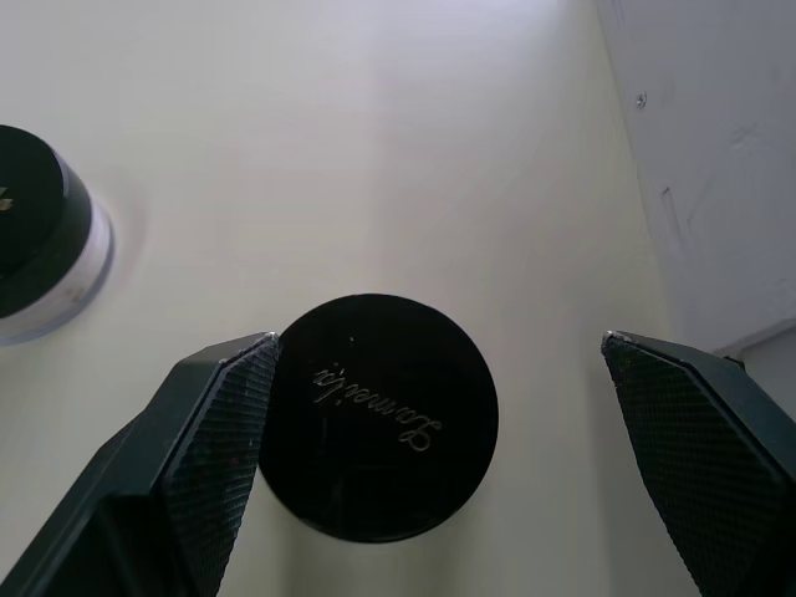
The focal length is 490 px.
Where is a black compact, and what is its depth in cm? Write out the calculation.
Location: (379, 435)
Edges: (361, 541), (404, 298)
Span in the image = sqrt((404 - 361)**2 + (541 - 298)**2) = 247 px
True span ~ 5.0 cm
Depth = focal length * true span / span in the image = 490 * 5.0 / 247 = 9.9 cm
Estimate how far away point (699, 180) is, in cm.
13.1
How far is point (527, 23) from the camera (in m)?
0.204
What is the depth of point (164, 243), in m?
0.145
